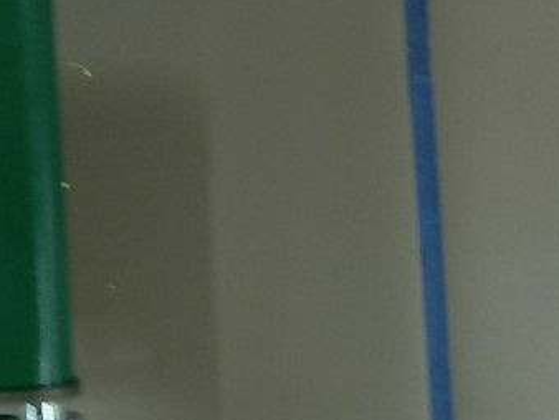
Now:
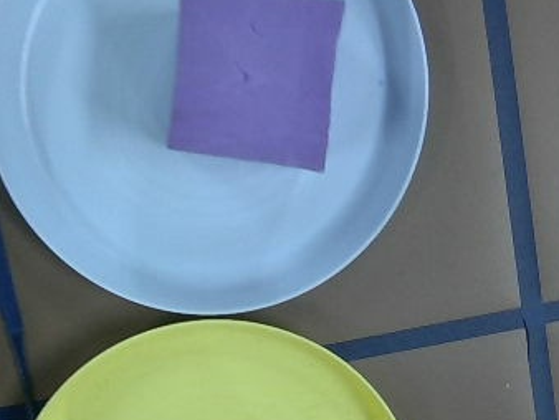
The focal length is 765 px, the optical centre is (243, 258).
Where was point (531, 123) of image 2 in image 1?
out of view
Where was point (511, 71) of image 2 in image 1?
out of view
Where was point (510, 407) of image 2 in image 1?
out of view
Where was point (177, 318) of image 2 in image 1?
out of view
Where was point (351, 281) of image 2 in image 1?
out of view
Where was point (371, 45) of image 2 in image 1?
out of view
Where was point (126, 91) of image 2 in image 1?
out of view
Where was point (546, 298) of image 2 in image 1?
out of view
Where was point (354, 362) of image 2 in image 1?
out of view
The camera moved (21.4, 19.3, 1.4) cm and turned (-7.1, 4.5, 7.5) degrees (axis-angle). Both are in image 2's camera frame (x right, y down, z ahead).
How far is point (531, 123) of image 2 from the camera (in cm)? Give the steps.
Same point in image 1: out of view, so can't triangulate
Estimated depth ≈ 36.4 cm
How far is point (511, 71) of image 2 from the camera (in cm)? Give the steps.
Same point in image 1: out of view, so can't triangulate
Estimated depth ≈ 35.9 cm
